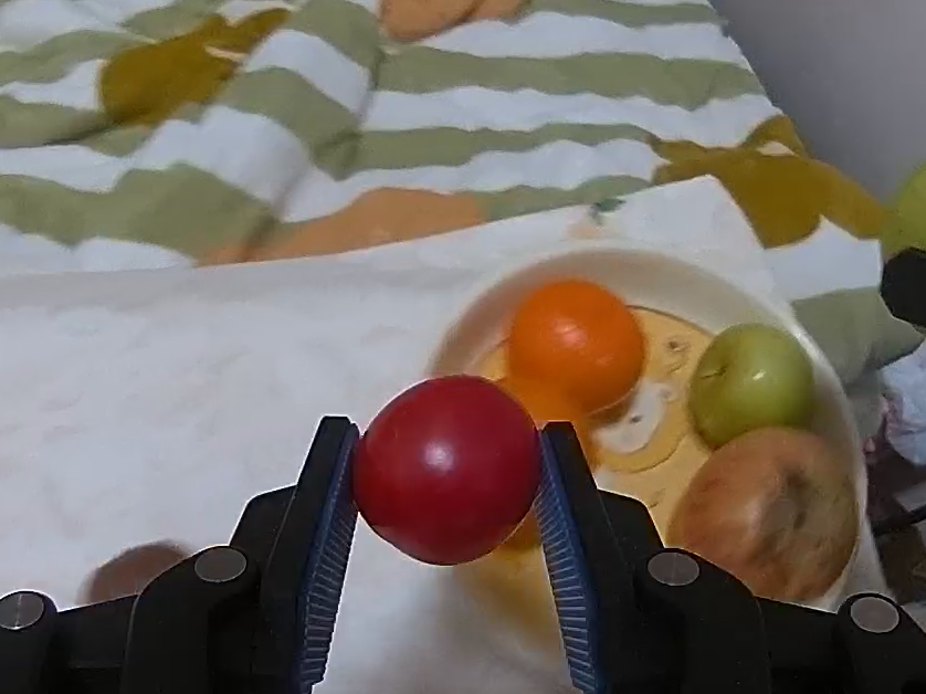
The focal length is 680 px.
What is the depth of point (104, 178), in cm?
57.9
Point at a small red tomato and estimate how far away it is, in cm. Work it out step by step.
Location: (450, 459)
Endpoints: (397, 546), (501, 391)
Apparent size = sqrt((501 - 397)^2 + (546 - 391)^2) = 187 px
Real size ≈ 3.1 cm
Depth = focal length * real size / apparent size = 680 * 3.1 / 187 = 11.3 cm
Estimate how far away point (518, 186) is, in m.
0.575
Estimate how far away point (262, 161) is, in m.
0.544
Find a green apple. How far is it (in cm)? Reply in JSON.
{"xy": [757, 379], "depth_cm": 25.4}
